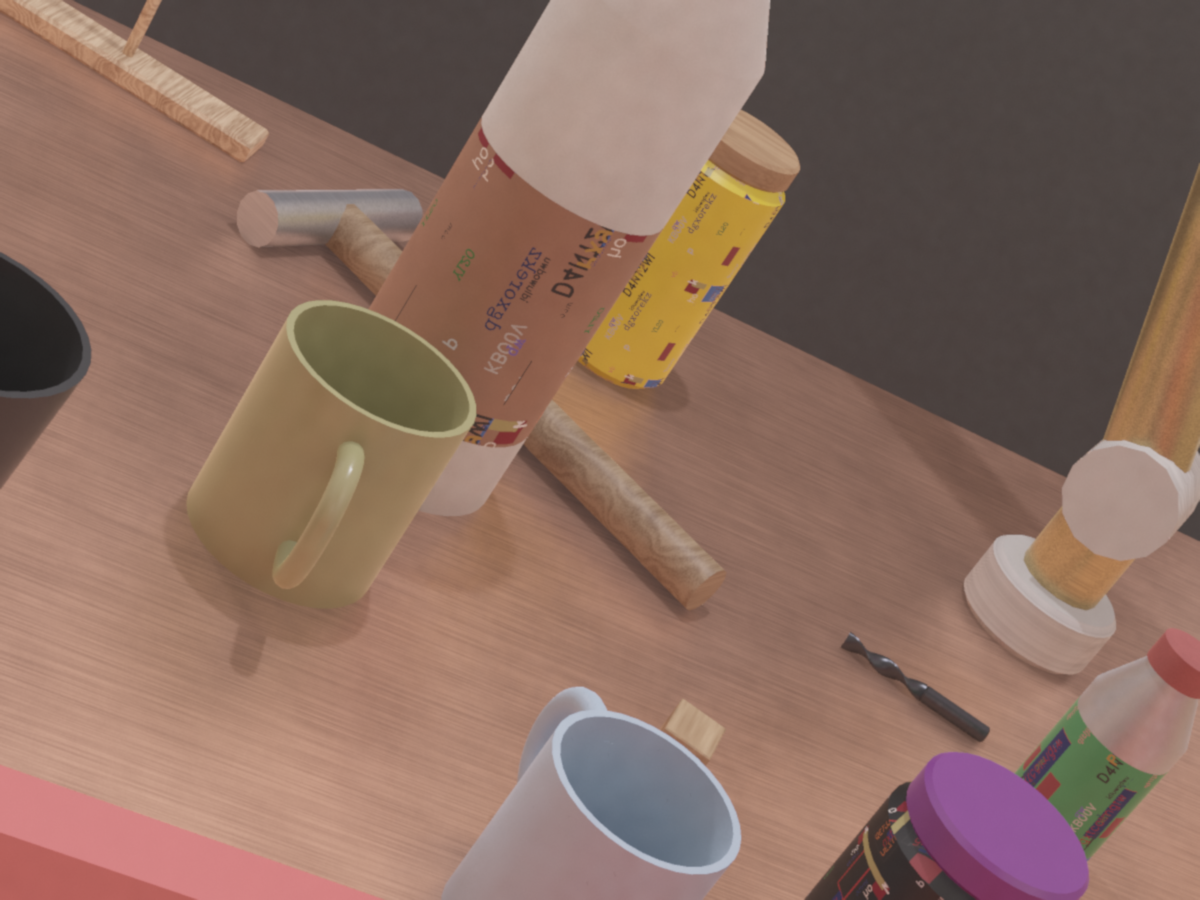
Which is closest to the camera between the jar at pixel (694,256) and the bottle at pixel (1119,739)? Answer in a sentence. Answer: Weighing the jar at pixel (694,256) against the bottle at pixel (1119,739) for camera distance, the nearer is the bottle.
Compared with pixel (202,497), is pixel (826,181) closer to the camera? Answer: No
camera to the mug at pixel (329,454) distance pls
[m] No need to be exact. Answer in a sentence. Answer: The mug at pixel (329,454) lies at roughly 0.81 m from the camera.
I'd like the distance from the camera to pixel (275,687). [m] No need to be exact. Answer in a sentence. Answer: From the look of it, pixel (275,687) is 0.80 m from the camera.
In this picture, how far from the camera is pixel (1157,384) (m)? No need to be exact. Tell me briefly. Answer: Pixel (1157,384) sits 1.10 m from the camera.
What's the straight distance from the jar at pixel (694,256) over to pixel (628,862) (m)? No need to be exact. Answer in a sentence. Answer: The distance separating the jar at pixel (694,256) and pixel (628,862) is roughly 0.47 m.
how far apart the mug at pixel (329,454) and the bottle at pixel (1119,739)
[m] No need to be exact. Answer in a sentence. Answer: The segment joining the mug at pixel (329,454) and the bottle at pixel (1119,739) has a length of 0.37 m.
